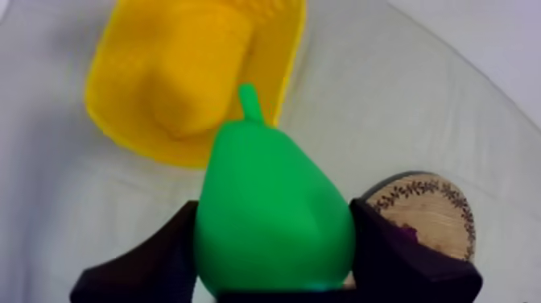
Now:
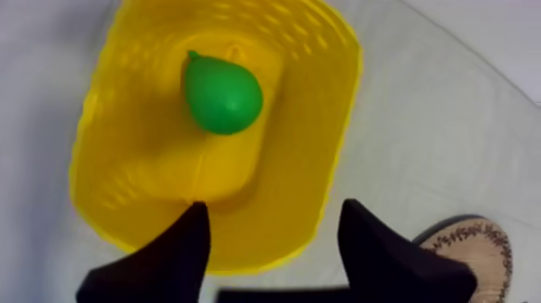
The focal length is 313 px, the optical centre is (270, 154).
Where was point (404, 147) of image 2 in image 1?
[357, 102]
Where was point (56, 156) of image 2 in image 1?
[65, 95]
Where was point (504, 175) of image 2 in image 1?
[460, 140]
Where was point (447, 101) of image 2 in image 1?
[398, 68]
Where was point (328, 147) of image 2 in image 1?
[278, 76]
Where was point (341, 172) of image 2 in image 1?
[300, 118]
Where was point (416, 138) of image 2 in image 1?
[369, 95]
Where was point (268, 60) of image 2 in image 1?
[241, 24]
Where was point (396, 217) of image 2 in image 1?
[351, 164]
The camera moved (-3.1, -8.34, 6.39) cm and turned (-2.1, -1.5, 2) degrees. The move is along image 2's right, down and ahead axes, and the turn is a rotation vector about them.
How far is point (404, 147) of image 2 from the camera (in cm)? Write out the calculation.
Match in image 1: (357, 102)
Lens distortion: too large to triangulate
Depth by eye ≈ 34.9 cm
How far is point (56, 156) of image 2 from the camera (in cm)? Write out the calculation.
Match in image 1: (65, 95)
Lens distortion: too large to triangulate
Depth by eye ≈ 28.2 cm
